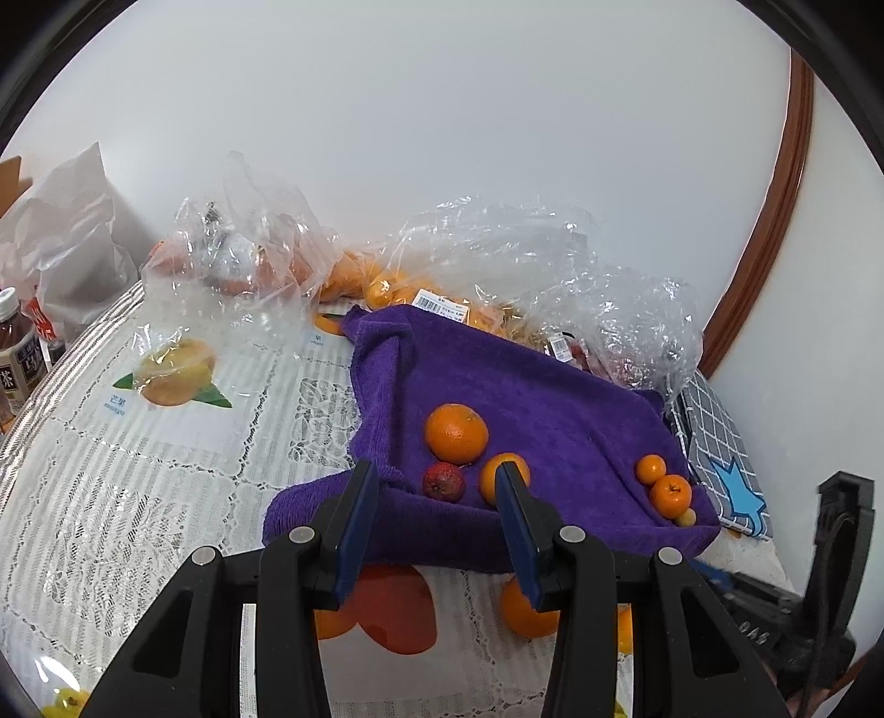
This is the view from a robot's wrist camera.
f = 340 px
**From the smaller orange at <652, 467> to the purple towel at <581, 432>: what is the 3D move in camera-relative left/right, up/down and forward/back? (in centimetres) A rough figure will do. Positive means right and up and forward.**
-6, 3, 4

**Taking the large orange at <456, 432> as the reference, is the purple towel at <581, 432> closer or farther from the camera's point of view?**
farther

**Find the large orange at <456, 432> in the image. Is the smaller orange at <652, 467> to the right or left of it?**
right

